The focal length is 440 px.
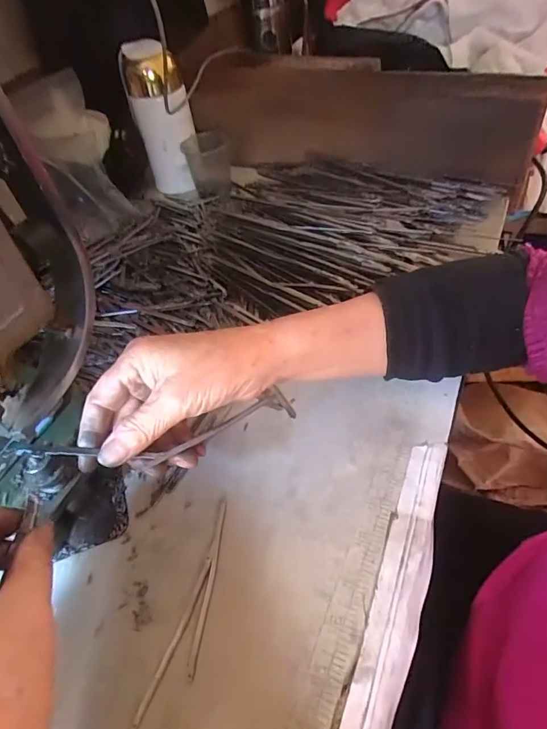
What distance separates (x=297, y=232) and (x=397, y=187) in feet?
0.47

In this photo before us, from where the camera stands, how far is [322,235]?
0.43 m

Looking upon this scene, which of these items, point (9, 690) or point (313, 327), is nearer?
point (9, 690)

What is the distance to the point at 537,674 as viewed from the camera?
0.23m

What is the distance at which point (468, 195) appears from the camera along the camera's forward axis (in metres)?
0.48

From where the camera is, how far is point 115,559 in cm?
28.2

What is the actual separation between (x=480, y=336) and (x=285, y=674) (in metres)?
0.24

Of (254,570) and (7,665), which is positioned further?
(254,570)

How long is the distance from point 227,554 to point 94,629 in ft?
0.28

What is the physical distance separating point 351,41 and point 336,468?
1.971 ft

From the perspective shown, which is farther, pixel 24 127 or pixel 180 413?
pixel 24 127

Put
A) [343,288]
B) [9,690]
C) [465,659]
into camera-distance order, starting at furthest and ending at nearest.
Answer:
1. [343,288]
2. [465,659]
3. [9,690]

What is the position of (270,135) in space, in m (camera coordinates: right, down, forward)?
(-0.004, -0.340, 0.657)

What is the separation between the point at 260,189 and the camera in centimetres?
54.8

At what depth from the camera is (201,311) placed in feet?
1.37

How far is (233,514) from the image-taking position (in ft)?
0.96

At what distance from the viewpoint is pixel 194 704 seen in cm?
22.8

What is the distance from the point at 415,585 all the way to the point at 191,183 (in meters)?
0.52

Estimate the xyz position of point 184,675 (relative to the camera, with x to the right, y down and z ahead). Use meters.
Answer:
(-0.047, 0.165, 0.235)

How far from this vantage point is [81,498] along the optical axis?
303 mm

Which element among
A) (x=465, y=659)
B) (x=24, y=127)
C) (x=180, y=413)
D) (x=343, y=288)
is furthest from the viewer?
(x=24, y=127)

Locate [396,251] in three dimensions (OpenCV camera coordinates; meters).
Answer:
(0.118, -0.108, 0.425)

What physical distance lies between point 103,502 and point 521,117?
0.56 meters
